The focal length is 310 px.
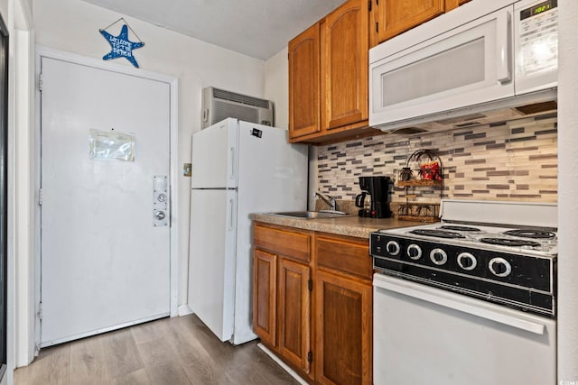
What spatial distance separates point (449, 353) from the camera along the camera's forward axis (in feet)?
3.42

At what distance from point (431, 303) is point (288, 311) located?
0.93 metres

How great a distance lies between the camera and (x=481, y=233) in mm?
1249

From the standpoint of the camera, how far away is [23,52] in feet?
6.11

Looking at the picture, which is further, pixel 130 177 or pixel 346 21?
pixel 130 177

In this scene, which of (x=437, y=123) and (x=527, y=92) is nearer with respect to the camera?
(x=527, y=92)

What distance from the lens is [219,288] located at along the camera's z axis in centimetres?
217

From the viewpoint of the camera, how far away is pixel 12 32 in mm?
1550

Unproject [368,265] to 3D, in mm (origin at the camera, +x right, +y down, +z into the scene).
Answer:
(346, 320, 1340)

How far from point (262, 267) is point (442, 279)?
122 cm

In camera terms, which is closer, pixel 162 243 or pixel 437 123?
pixel 437 123

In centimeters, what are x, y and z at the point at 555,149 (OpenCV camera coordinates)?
(115, -19, 132)

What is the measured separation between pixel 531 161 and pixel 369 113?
30.8 inches

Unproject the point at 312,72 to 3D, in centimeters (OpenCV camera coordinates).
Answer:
(16, -83, 212)

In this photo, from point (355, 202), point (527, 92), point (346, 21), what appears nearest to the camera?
point (527, 92)

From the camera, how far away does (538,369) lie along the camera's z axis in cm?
86

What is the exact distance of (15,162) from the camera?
182 centimetres

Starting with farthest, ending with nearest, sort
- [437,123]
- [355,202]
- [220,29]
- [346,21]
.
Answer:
[220,29] → [355,202] → [346,21] → [437,123]

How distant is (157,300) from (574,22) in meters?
2.82

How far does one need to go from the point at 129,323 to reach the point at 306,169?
1863 millimetres

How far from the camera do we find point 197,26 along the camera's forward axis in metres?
2.54

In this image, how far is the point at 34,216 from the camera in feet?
6.65

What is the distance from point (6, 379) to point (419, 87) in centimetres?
246
